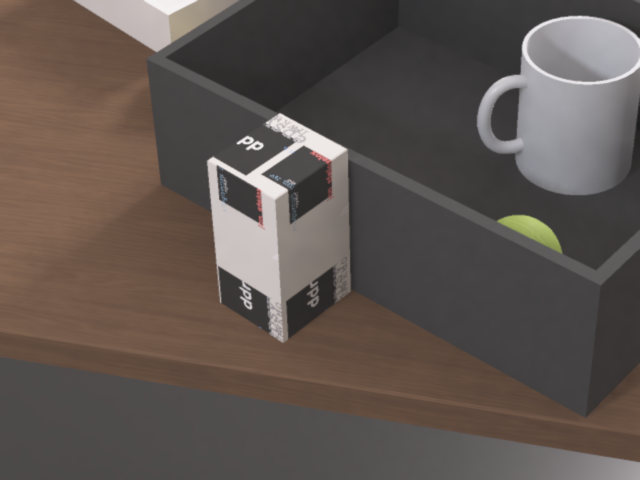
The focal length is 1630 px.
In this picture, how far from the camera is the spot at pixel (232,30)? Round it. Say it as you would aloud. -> one hundred twenty-seven centimetres
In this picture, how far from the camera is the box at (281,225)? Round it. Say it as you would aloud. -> one hundred nine centimetres
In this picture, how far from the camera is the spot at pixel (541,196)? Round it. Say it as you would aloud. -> one hundred twenty-six centimetres
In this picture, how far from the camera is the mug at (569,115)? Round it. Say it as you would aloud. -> one hundred twenty-two centimetres
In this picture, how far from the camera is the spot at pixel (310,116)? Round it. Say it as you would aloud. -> one hundred thirty-five centimetres
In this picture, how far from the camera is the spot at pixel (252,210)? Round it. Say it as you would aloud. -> one hundred nine centimetres
